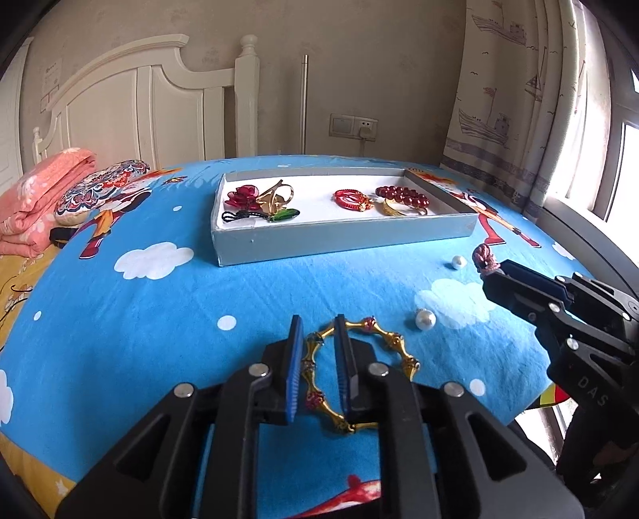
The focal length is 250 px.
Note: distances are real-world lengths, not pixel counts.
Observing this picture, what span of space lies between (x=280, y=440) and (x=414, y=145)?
996mm

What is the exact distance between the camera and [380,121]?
0.782m

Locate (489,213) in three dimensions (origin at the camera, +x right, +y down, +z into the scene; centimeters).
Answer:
(30.1, -8.7, 35.3)

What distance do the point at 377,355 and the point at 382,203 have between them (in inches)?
8.93

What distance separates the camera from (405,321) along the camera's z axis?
15.7cm

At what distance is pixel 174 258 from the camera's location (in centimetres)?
19.9

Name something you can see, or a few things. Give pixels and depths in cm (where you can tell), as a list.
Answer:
- patterned pillow (100,192)
- grey tray (344,240): 21.3 cm

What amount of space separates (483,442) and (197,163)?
0.569m

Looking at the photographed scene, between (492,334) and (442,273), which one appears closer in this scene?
(492,334)

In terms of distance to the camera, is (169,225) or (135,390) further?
(169,225)

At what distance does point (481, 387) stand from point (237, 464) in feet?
0.464

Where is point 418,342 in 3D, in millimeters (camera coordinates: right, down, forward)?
(64, 51, 143)

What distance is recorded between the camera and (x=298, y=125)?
79.0 cm

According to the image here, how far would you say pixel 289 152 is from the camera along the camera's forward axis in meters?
0.849

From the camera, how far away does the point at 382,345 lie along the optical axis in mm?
141

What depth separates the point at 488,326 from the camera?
0.152 meters

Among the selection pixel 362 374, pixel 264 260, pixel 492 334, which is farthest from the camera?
pixel 264 260

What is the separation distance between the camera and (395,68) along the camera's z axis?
659 mm
